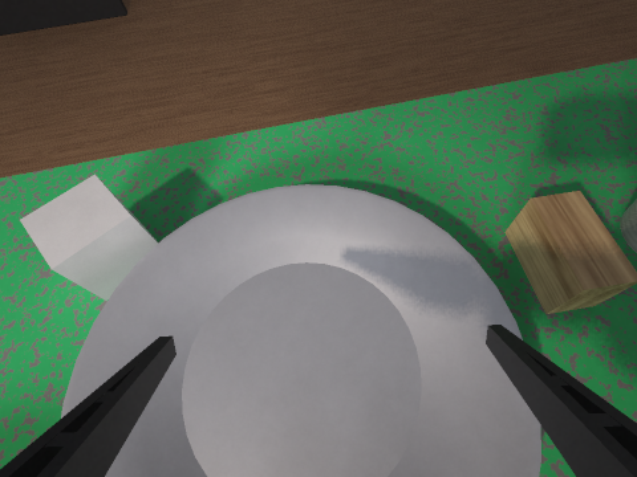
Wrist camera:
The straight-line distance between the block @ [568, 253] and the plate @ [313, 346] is 5.0 inches.
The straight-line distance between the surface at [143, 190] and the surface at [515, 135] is 10.4 inches.
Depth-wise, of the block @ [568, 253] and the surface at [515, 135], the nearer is the block @ [568, 253].
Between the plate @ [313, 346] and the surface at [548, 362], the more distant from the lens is the plate @ [313, 346].
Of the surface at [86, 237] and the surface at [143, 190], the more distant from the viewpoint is the surface at [143, 190].
